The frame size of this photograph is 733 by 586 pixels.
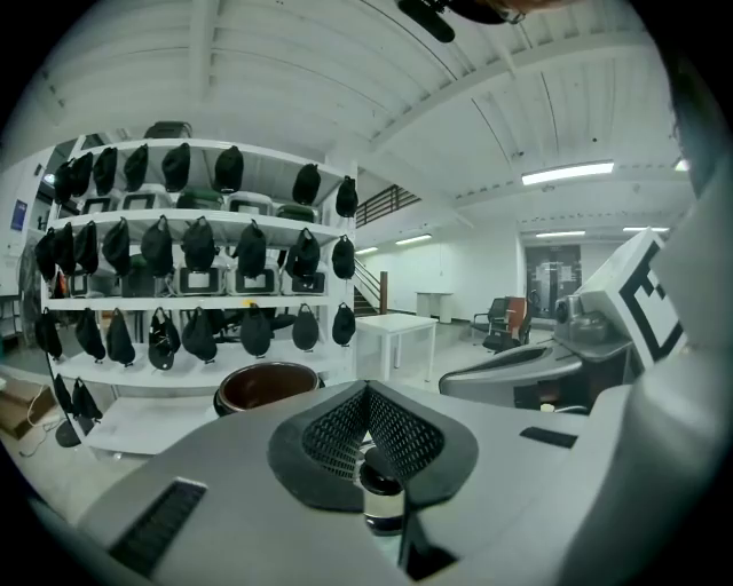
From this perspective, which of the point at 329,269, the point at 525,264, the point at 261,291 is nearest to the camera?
the point at 261,291

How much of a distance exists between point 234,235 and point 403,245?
468.2 cm

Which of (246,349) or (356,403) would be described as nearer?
(356,403)

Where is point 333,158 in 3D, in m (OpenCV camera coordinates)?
(-0.300, -1.386, 1.472)

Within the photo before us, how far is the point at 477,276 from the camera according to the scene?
3.602 m

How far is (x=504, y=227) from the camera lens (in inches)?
121.96

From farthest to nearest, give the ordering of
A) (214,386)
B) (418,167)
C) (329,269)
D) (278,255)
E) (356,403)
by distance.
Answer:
(418,167) > (278,255) > (329,269) > (214,386) > (356,403)

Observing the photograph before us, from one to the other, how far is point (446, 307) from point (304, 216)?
379.5 cm

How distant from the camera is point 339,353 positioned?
3.778 ft

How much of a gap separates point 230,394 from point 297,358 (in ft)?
2.590

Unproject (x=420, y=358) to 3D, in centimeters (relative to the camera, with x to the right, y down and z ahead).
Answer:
(88.3, 97.9, 252.3)

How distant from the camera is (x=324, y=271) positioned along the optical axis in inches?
46.65

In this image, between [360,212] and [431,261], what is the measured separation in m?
2.633

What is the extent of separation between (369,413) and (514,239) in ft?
14.881

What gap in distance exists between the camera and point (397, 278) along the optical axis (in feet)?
16.804

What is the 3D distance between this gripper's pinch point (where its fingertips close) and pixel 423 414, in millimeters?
53

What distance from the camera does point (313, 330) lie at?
0.878 meters

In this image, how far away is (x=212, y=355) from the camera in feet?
2.084

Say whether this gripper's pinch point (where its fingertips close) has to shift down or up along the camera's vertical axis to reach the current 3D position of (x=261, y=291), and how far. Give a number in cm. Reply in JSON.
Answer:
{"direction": "up", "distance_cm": 7.9}

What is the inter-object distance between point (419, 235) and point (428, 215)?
2.841ft

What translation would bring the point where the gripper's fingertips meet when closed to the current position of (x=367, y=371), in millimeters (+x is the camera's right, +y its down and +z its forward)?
(35, 918, 2005)

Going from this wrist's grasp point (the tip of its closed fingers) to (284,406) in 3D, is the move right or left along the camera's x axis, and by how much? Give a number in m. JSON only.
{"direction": "left", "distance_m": 0.044}

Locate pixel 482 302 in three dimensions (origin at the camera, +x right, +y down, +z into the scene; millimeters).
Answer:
(2720, 164, 3518)

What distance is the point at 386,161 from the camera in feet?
6.325

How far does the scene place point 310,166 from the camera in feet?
2.730

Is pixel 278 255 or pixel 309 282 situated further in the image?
pixel 278 255
